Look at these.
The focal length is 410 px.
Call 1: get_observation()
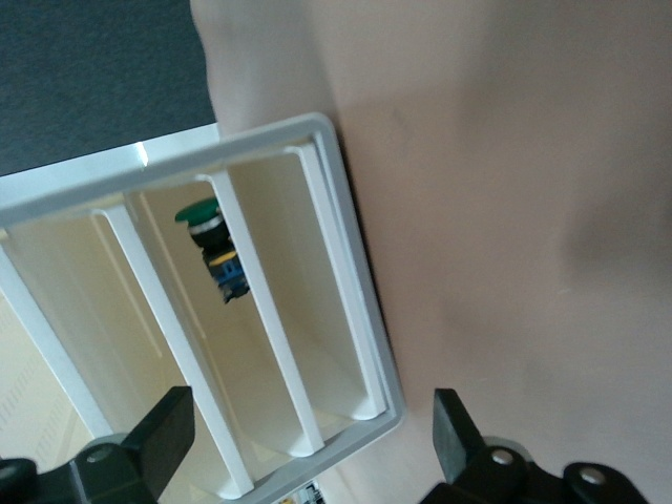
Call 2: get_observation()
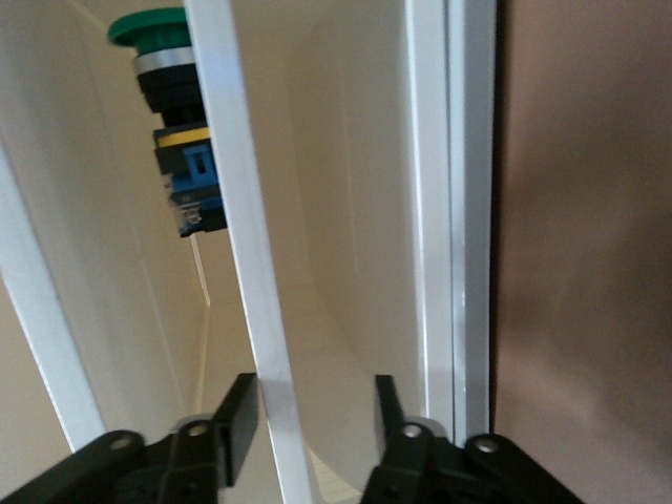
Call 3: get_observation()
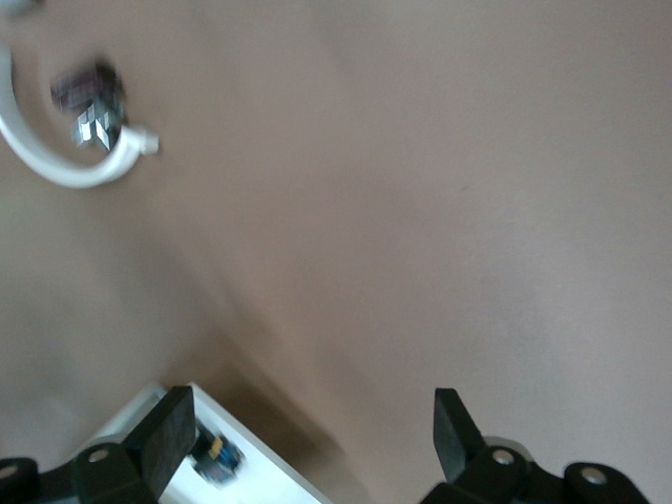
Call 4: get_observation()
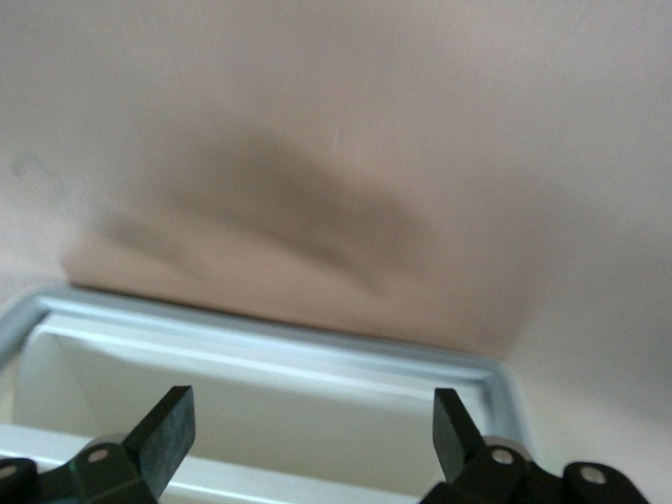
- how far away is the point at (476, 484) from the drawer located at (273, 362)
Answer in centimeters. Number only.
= 14.7
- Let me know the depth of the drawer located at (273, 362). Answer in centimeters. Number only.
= 22.1
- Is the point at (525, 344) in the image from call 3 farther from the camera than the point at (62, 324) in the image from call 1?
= yes
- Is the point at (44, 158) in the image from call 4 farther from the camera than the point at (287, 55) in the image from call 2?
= no
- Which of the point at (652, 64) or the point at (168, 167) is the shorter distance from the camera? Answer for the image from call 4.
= point at (652, 64)
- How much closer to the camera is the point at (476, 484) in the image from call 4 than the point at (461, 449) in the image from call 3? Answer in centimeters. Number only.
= 2.6
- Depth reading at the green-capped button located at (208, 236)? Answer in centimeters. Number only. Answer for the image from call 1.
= 30.2
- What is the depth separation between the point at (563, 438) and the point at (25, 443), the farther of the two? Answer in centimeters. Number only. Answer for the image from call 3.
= 22.0
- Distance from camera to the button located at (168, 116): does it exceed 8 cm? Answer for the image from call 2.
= yes
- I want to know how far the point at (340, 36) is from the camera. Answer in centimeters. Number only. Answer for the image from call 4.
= 14.2
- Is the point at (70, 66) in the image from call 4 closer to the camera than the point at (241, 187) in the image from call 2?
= no
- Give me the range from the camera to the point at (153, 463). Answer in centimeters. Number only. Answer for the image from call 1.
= 11.8
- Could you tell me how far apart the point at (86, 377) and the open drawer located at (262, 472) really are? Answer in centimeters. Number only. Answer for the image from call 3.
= 31.3
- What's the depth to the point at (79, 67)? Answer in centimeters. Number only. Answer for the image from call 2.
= 17.9
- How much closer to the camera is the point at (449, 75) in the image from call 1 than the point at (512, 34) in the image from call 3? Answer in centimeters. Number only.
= 13.5
